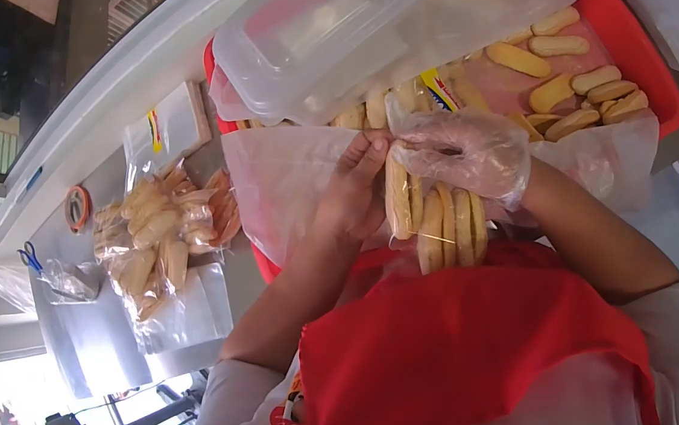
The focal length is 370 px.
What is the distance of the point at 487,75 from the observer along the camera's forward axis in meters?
0.481

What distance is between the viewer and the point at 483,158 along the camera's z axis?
0.943 feet

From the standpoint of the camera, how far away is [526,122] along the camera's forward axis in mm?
435

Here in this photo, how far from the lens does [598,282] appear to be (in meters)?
0.272

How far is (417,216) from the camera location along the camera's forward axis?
0.333 metres

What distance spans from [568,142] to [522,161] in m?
0.115

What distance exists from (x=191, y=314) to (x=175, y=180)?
240 millimetres

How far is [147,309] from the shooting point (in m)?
0.595

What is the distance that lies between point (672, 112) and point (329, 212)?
0.442 m

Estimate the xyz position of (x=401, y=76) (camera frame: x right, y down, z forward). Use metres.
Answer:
(0.080, -0.178, 0.459)

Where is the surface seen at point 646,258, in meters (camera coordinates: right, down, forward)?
(0.286, 0.043, 0.255)

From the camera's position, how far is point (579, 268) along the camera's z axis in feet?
0.930

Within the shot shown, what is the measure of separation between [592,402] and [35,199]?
44.15 inches

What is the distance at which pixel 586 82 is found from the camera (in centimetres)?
41.9

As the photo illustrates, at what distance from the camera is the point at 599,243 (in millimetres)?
275

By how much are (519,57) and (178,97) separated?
0.584 meters

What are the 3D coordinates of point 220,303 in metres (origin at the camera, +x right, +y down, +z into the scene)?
(-0.205, 0.155, 0.597)
